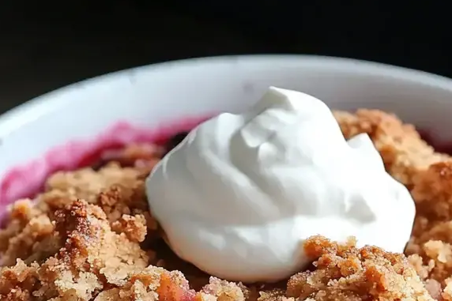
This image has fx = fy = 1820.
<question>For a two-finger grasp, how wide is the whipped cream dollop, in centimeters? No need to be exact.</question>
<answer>5</answer>
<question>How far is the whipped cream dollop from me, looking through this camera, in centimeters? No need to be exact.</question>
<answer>33</answer>
